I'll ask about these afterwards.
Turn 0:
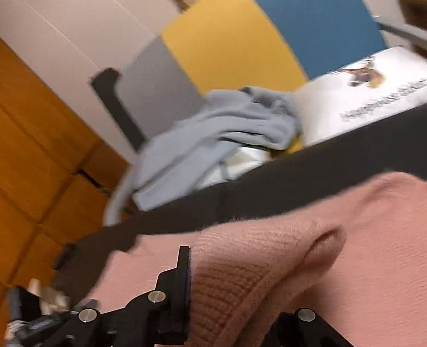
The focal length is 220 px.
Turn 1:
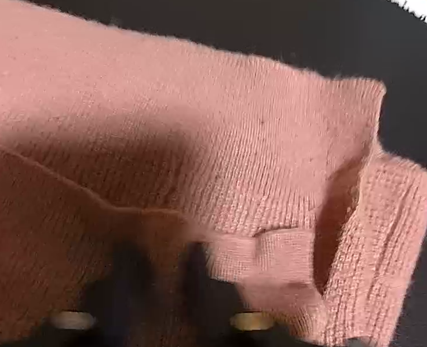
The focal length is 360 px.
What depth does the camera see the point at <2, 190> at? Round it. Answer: 13 cm
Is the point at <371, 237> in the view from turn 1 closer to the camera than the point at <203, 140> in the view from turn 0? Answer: Yes
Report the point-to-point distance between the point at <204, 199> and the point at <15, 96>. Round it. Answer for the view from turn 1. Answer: 11 cm
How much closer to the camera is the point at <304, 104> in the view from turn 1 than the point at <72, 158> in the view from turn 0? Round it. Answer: 100 cm
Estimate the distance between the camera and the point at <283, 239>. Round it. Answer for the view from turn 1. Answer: 14 cm
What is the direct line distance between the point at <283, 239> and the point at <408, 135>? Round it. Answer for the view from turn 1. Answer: 13 cm
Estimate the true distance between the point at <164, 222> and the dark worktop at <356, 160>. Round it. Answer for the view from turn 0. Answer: 36 cm
